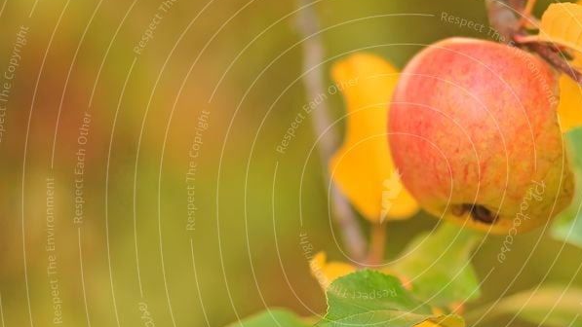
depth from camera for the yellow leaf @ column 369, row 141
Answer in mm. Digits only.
487
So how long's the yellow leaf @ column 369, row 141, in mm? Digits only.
68
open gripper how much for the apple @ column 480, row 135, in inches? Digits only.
2.6
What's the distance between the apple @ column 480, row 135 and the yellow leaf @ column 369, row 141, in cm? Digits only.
11.0
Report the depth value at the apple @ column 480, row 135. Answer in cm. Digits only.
38.3
